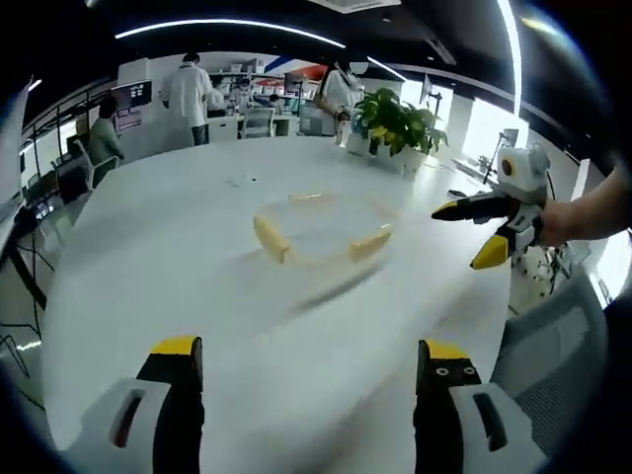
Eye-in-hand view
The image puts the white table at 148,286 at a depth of 0.202 metres.
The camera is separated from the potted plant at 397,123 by 0.638 metres.
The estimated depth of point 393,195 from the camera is 0.541 metres.
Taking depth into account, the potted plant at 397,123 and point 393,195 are 0.335 metres apart.
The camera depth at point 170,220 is 0.320 metres.
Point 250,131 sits 2.876 metres from the camera.
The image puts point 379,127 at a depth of 0.661 metres.
